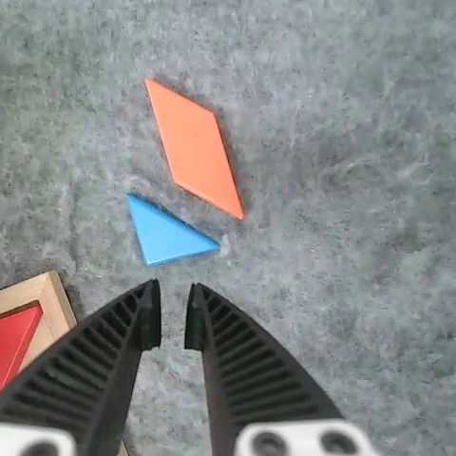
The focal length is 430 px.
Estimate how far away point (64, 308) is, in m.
0.20
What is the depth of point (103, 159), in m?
0.20
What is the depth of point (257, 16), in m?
0.19
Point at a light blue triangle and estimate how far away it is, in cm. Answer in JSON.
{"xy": [164, 232], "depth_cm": 19.0}
